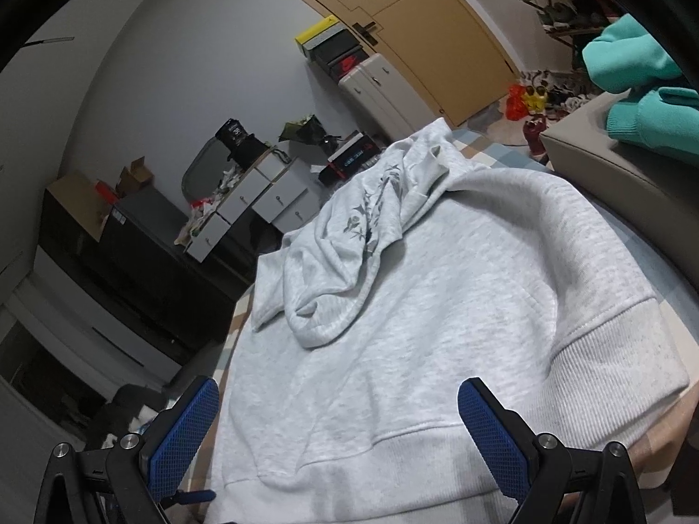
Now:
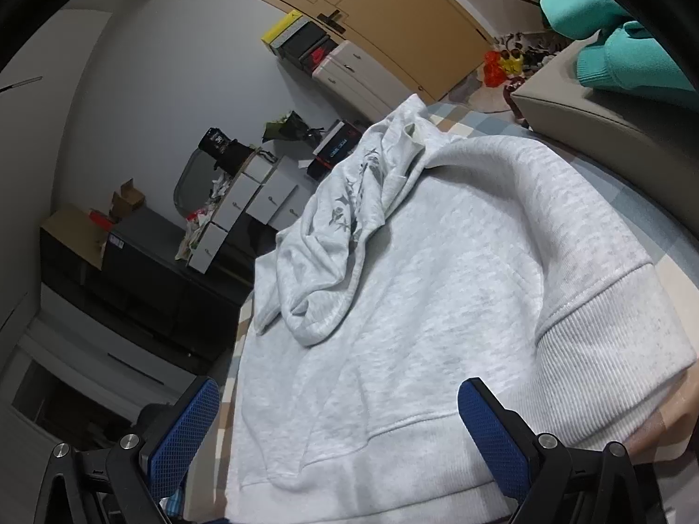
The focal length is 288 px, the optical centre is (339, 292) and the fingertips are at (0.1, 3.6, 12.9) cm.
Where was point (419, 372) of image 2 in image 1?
[434, 380]
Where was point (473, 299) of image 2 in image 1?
[489, 318]
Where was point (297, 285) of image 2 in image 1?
[305, 286]
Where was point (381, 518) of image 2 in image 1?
[380, 522]
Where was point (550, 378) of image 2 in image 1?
[563, 390]
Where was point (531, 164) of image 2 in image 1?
[559, 199]
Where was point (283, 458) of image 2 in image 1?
[276, 456]
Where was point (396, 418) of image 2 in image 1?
[408, 423]
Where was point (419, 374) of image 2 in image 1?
[434, 383]
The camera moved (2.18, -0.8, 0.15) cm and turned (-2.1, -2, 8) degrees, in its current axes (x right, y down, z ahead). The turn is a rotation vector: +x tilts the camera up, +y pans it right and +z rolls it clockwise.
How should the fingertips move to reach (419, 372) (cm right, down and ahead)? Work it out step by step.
In image 1: (434, 380)
Lens distortion: too large to triangulate
Depth ~ 15.9 cm
Right of the camera ~ 4.7 cm
Down from the camera ~ 4.6 cm
Offset = (right, down, depth) - fingertips = (4.7, 4.6, 15.9) - (0.1, 3.6, 12.9) = (4.6, 1.0, 3.0) cm
Between the fingers? no
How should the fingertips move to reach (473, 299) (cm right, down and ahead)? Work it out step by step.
In image 1: (489, 318)
Lens distortion: too large to triangulate
Depth ~ 16.2 cm
Right of the camera ~ 8.2 cm
Down from the camera ~ 0.4 cm
Offset = (right, down, depth) - fingertips = (8.2, 0.4, 16.2) - (0.1, 3.6, 12.9) = (8.1, -3.2, 3.3) cm
Between the fingers? no
